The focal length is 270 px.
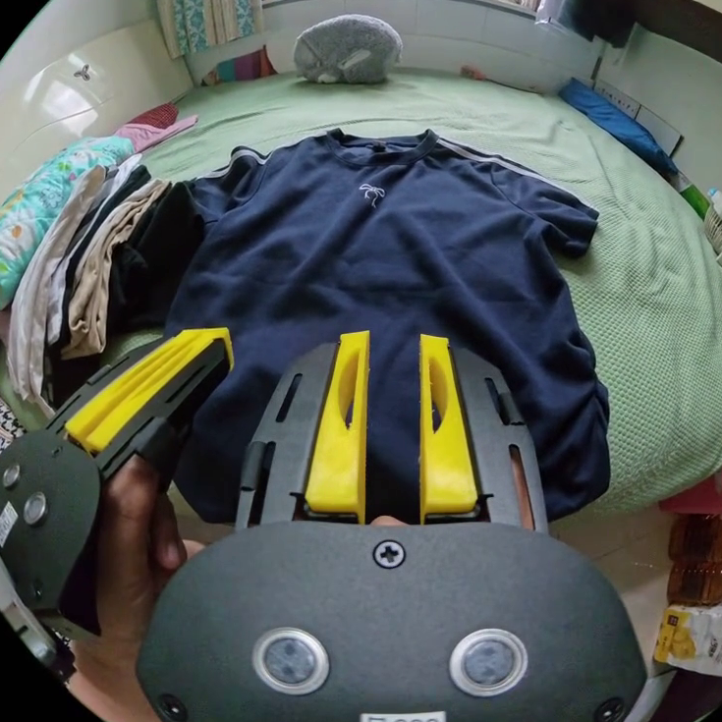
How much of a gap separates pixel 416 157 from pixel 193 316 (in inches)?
17.83

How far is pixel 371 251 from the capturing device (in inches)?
13.48

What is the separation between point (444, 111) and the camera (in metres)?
0.597

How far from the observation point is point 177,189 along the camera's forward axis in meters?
0.291

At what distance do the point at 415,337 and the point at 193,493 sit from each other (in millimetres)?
307

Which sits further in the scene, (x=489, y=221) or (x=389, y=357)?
(x=489, y=221)

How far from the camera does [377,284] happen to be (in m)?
0.324

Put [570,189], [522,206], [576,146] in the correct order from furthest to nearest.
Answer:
[576,146] > [570,189] > [522,206]

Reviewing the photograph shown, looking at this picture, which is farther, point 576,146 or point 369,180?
point 576,146

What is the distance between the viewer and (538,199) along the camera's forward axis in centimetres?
31.8

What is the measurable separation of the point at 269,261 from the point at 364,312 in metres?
0.147

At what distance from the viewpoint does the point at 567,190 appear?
0.334 m

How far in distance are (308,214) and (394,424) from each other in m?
0.325

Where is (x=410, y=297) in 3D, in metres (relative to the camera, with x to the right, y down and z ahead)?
(0.057, -0.075, 0.313)

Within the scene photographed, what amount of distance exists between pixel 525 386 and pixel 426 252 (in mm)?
203

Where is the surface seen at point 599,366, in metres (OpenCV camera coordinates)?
(0.279, 0.010, 0.244)

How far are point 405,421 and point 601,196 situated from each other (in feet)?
1.991

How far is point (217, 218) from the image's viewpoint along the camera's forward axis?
1.170 ft

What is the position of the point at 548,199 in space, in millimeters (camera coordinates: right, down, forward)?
(286, -252, 315)

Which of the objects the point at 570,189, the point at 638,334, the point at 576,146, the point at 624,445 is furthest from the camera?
the point at 576,146

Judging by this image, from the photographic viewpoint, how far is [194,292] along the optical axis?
0.319 metres

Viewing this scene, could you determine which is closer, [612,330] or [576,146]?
[612,330]

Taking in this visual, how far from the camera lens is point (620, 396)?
22.5 centimetres
